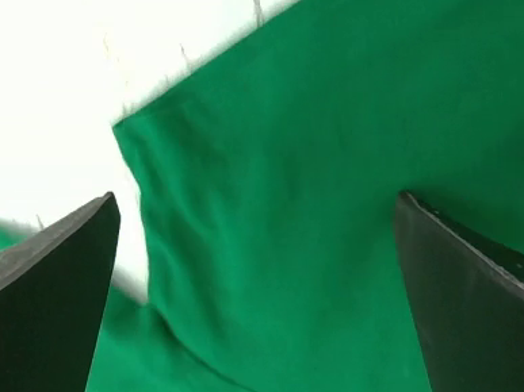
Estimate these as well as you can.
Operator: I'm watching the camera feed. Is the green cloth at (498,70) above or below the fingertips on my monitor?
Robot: In the image, the green cloth at (498,70) is above the fingertips.
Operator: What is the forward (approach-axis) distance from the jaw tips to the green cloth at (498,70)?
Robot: I'd say 0.017 m.
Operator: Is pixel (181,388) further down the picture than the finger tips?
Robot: Yes.
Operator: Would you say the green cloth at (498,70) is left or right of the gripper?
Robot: I'm going with right.
